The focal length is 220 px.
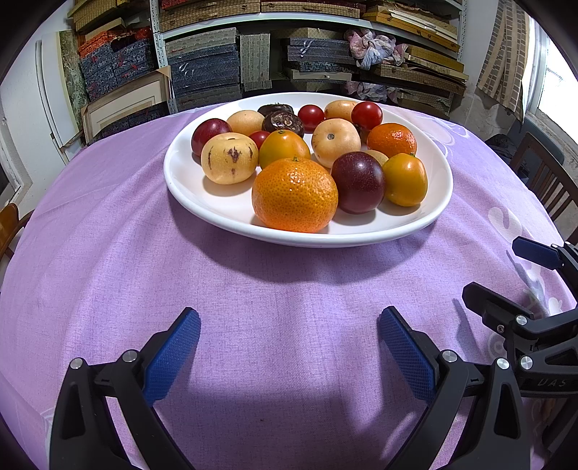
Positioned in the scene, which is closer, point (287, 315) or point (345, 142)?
point (287, 315)

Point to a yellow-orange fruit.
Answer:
(405, 179)

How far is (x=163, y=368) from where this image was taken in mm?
67

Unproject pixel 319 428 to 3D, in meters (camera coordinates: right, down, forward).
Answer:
(0.014, 0.088, 0.080)

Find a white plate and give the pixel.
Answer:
(188, 188)

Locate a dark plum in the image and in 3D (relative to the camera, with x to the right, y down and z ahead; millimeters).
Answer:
(358, 183), at (40, -37, 125)

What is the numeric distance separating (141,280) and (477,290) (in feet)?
0.71

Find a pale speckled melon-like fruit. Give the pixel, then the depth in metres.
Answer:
(229,163), 0.141 metres

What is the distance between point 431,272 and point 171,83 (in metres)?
1.39

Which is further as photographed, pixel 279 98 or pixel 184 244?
pixel 279 98

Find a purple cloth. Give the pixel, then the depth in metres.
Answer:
(253, 325), 0.113 metres

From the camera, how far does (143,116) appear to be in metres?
0.97

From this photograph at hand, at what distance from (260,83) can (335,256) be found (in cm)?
129.5

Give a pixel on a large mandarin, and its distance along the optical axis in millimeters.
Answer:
[294,195], 108 millimeters

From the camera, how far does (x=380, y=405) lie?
8.4 centimetres

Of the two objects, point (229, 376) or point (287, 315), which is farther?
point (287, 315)

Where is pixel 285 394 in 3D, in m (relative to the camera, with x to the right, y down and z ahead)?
(-0.003, 0.073, 0.091)

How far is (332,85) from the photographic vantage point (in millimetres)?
1053

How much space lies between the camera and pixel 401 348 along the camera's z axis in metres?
0.08

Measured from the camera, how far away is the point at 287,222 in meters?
0.11

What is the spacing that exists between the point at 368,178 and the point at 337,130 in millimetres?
65

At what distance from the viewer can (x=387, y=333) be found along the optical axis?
10.0cm

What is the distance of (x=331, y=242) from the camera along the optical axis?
105 mm
